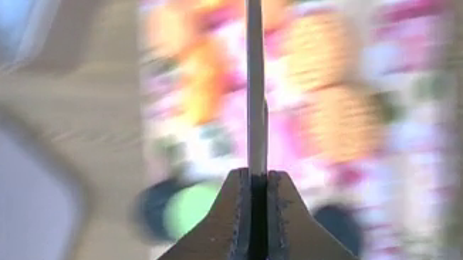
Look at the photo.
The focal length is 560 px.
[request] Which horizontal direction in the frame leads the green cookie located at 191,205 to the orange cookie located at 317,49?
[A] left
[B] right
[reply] B
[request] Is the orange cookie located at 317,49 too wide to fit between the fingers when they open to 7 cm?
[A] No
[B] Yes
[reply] A
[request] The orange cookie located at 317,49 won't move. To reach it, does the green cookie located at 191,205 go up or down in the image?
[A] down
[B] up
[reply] B
